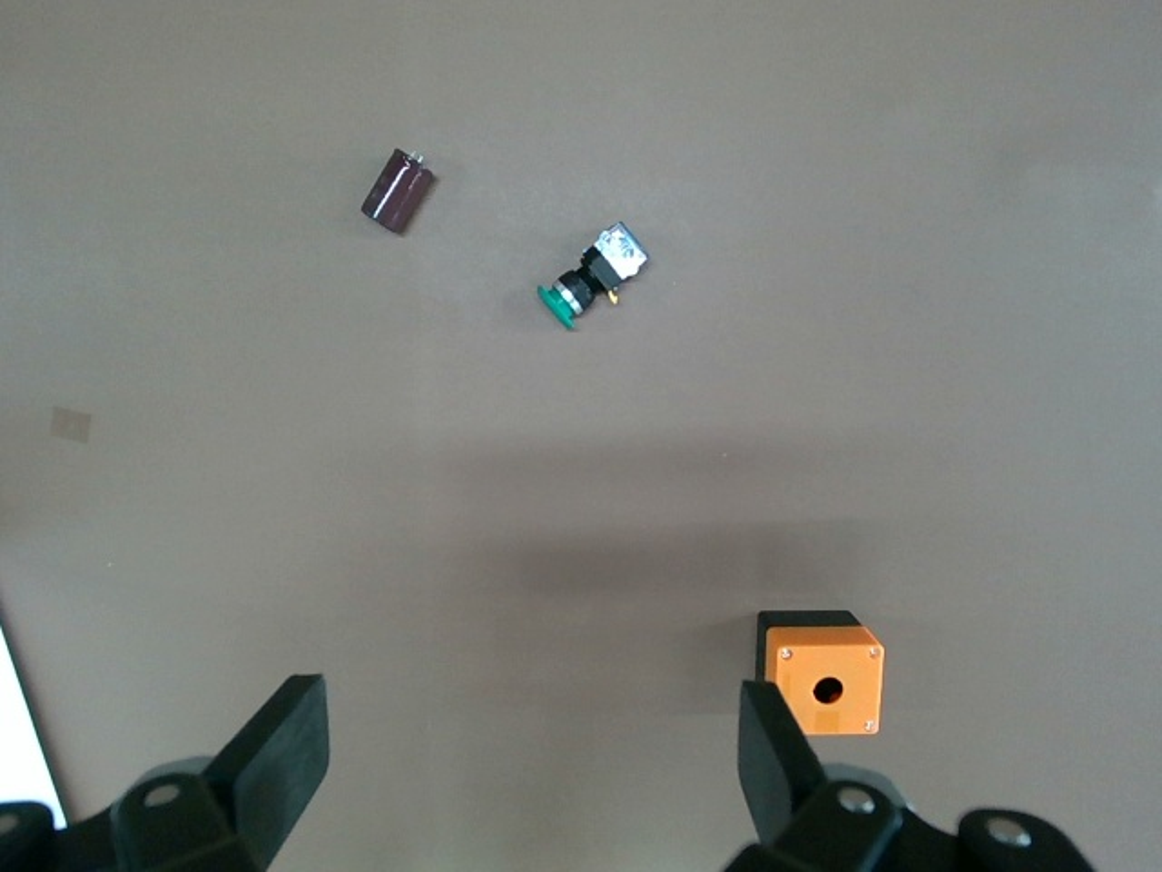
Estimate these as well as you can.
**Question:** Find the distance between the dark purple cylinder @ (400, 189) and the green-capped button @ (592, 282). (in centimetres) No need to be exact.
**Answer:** 15 centimetres

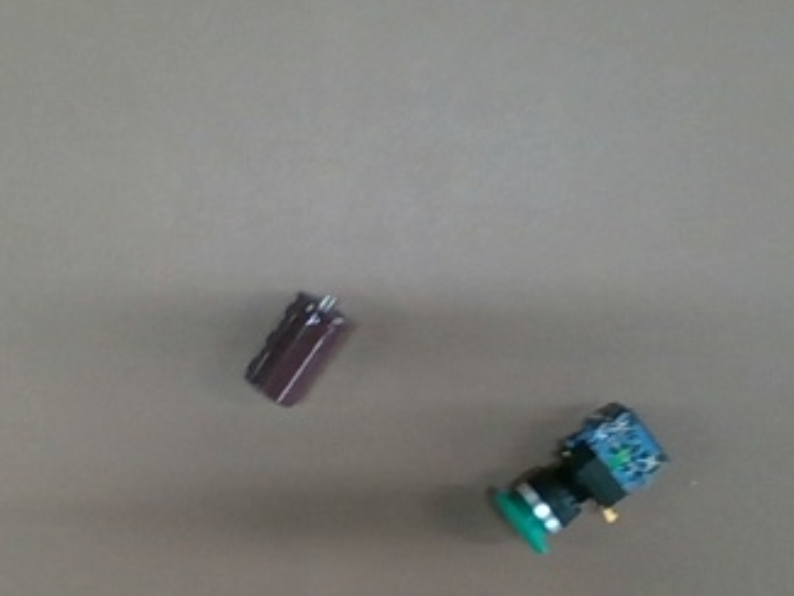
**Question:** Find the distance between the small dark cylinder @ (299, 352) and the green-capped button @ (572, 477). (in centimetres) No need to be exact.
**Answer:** 15 centimetres

